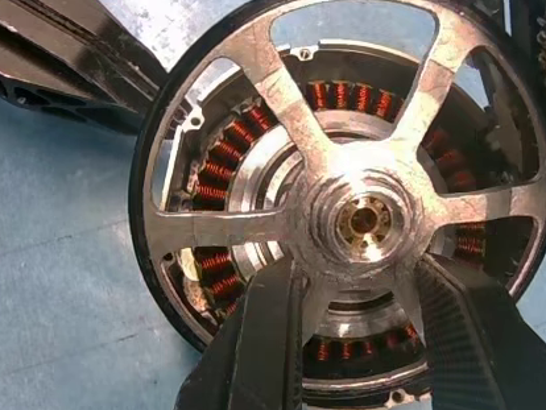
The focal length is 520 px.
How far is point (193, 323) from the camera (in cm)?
10.9
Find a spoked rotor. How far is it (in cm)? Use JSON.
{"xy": [278, 166], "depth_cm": 11.8}
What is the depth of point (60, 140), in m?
0.16
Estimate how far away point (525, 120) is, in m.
0.10
